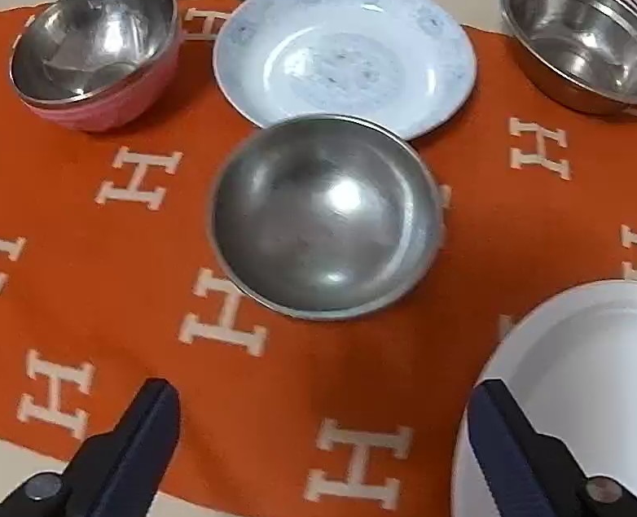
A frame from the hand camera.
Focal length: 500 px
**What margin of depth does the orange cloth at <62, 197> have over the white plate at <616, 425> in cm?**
6.5 cm

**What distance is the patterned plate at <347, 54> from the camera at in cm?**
34.6 cm

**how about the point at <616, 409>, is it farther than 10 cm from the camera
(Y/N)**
Y

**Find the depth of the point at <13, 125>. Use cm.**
33.2 cm

